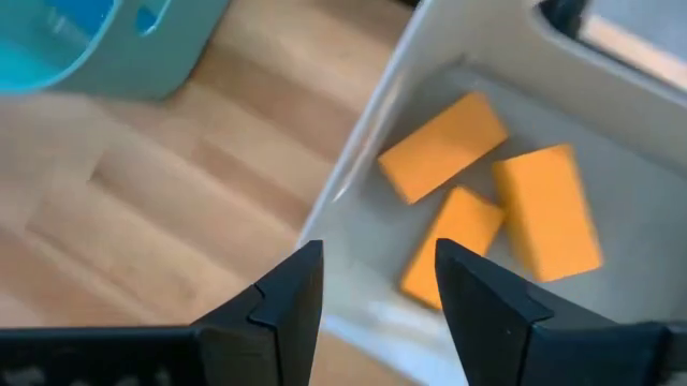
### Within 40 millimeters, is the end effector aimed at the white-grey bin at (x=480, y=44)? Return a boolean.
False

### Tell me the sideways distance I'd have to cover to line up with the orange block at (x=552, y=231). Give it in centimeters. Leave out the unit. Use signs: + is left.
-8.7

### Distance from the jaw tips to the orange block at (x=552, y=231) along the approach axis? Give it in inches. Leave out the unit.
2.1

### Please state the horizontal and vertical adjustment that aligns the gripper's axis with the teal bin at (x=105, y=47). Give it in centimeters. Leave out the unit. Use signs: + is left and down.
[10.3, -6.2]

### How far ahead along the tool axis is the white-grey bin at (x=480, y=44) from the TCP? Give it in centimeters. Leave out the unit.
8.2

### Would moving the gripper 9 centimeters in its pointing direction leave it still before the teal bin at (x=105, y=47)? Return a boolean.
False

